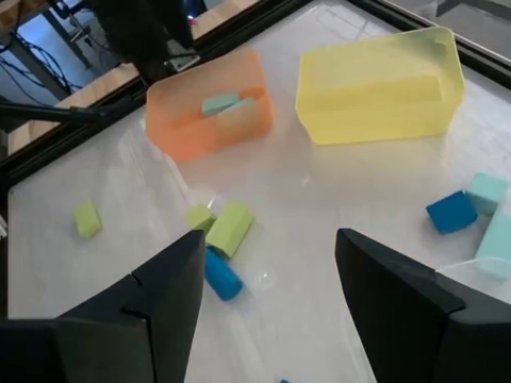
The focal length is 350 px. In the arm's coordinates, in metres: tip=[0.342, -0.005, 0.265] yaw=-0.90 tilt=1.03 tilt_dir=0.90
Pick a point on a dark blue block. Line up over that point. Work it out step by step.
Dark blue block: pixel (452, 213)
Going straight down, the gripper lands at: (362, 372)
Gap right in the picture ~ 0.116 m
Gap up in the picture ~ 0.134 m
Picture right, in the arm's axes = (cos(yaw), sin(yaw)) = (cos(-0.90), sin(-0.90)) = (0.622, -0.783)
Picture up, in the arm's axes = (-sin(yaw), cos(yaw)) = (0.783, 0.622)
Move = gap right * picture right + gap up * picture up = 0.116 * (0.622, -0.783) + 0.134 * (0.783, 0.622) = (0.177, -0.007) m
Target = tip + move = (0.342, -0.005) + (0.177, -0.007) = (0.519, -0.012) m
Distance to move = sqrt(0.177**2 + (-0.007)**2) = 0.177 m
Lined up before the move (within 0.02 m)? 0.177 >= 0.02, so no
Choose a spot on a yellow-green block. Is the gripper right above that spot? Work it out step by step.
Yellow-green block: pixel (234, 219)
Going straight down, the gripper lands at: (362, 372)
Gap right in the picture ~ -0.115 m
Gap up in the picture ~ 0.166 m
Picture right, in the arm's axes = (cos(yaw), sin(yaw)) = (cos(-0.90), sin(-0.90)) = (0.622, -0.783)
Picture up, in the arm's axes = (-sin(yaw), cos(yaw)) = (0.783, 0.622)
Move = gap right * picture right + gap up * picture up = -0.115 * (0.622, -0.783) + 0.166 * (0.783, 0.622) = (0.058, 0.193) m
Target = tip + move = (0.342, -0.005) + (0.058, 0.193) = (0.400, 0.188) m
Distance to move = sqrt(0.058**2 + 0.193**2) = 0.202 m
Lined up (within 0.02 m)? 0.202 >= 0.02, so no
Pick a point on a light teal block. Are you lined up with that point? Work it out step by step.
Light teal block: pixel (488, 187)
Going straight down, the gripper lands at: (362, 372)
Gap right in the picture ~ 0.151 m
Gap up in the picture ~ 0.151 m
Picture right, in the arm's axes = (cos(yaw), sin(yaw)) = (cos(-0.90), sin(-0.90)) = (0.622, -0.783)
Picture up, in the arm's axes = (-sin(yaw), cos(yaw)) = (0.783, 0.622)
Move = gap right * picture right + gap up * picture up = 0.151 * (0.622, -0.783) + 0.151 * (0.783, 0.622) = (0.212, -0.024) m
Target = tip + move = (0.342, -0.005) + (0.212, -0.024) = (0.554, -0.029) m
Distance to move = sqrt(0.212**2 + (-0.024)**2) = 0.213 m
Lined up (within 0.02 m)? 0.213 >= 0.02, so no
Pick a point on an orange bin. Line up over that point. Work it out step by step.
Orange bin: pixel (187, 134)
Going straight down, the gripper lands at: (362, 372)
Gap right in the picture ~ -0.178 m
Gap up in the picture ~ 0.305 m
Picture right, in the arm's axes = (cos(yaw), sin(yaw)) = (cos(-0.90), sin(-0.90)) = (0.622, -0.783)
Picture up, in the arm's axes = (-sin(yaw), cos(yaw)) = (0.783, 0.622)
Move = gap right * picture right + gap up * picture up = -0.178 * (0.622, -0.783) + 0.305 * (0.783, 0.622) = (0.128, 0.329) m
Target = tip + move = (0.342, -0.005) + (0.128, 0.329) = (0.470, 0.324) m
Distance to move = sqrt(0.128**2 + 0.329**2) = 0.353 m
Lined up before the move (within 0.02 m)? 0.353 >= 0.02, so no
